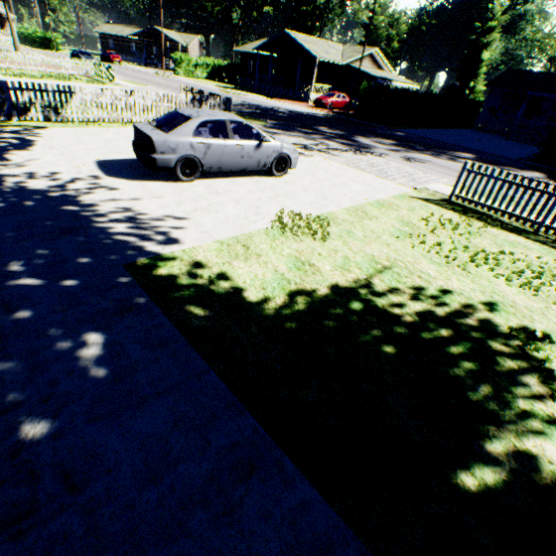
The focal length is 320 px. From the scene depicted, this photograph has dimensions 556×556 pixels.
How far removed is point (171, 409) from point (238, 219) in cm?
466

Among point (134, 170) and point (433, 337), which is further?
point (134, 170)

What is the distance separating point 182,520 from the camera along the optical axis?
2.32 m

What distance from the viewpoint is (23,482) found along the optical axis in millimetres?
2368

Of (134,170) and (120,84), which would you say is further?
(120,84)

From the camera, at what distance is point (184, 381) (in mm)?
3310

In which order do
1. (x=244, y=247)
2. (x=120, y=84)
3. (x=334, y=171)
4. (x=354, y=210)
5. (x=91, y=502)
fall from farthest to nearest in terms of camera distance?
(x=120, y=84) → (x=334, y=171) → (x=354, y=210) → (x=244, y=247) → (x=91, y=502)

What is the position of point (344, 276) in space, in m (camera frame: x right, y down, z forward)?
(1.15, -0.03, 5.57)

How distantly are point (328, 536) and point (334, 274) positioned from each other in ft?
12.5

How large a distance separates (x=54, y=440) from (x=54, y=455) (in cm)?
13

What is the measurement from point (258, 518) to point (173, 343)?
2.01m

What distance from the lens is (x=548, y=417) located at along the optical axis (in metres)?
3.64

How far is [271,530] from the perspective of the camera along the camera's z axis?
2.36 meters

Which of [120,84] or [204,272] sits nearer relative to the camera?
[204,272]

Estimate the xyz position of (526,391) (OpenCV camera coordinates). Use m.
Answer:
(3.02, 1.38, 3.92)

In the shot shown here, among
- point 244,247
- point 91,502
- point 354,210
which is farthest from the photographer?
point 354,210

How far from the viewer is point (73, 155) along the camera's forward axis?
29.8 feet

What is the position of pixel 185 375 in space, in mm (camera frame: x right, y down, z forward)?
(-992, 1039, 3375)

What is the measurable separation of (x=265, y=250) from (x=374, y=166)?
31.0 ft

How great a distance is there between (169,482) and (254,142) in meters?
8.53

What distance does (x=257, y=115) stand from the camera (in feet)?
72.5

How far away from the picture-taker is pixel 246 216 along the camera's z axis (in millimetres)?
7134

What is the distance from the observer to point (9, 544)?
81.5 inches
